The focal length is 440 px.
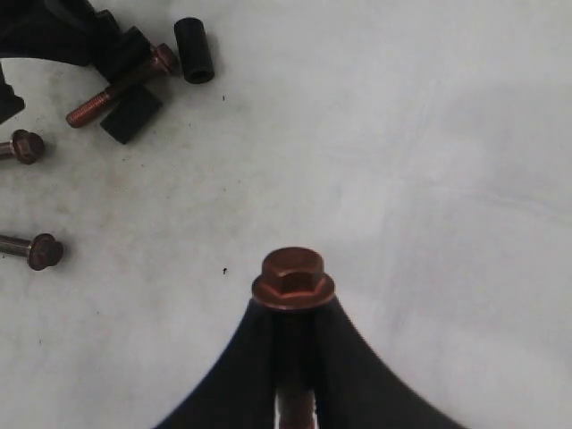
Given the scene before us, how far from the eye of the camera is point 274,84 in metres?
0.254

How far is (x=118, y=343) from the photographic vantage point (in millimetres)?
237

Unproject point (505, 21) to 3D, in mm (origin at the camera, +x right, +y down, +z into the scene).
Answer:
(124, -100, 251)

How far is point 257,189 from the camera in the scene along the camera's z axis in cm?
24.5

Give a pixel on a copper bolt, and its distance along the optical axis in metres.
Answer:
(293, 278), 0.099 metres

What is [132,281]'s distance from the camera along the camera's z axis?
0.241 m

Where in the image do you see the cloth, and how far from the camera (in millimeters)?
(446, 180), 240 millimeters

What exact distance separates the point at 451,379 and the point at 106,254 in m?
0.196

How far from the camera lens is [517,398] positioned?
221 mm

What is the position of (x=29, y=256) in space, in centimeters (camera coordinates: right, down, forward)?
(-13.6, 3.2, 23.1)

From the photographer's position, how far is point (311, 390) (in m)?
0.106

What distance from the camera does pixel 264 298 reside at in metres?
0.100

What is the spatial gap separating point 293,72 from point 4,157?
173mm

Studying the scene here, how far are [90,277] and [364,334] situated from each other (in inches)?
6.02

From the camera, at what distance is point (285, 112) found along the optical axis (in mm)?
251

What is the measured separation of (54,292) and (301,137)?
163mm
